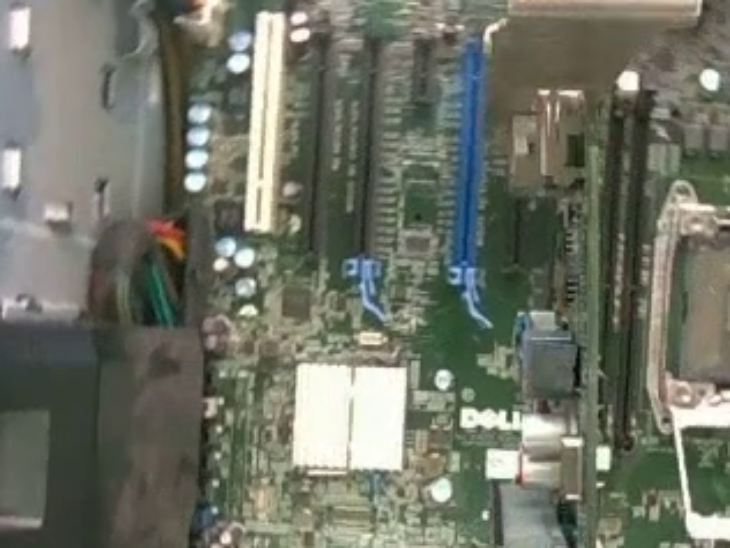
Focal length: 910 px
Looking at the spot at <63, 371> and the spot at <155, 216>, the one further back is the spot at <155, 216>.
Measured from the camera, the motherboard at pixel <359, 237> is 0.366 m away.
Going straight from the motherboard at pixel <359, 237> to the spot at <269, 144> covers 0.050 m.
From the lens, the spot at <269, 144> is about 0.367 m away.
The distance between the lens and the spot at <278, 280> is 0.378 m.
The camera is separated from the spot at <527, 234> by 0.367 m.
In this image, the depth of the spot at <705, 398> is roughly 0.351 m.
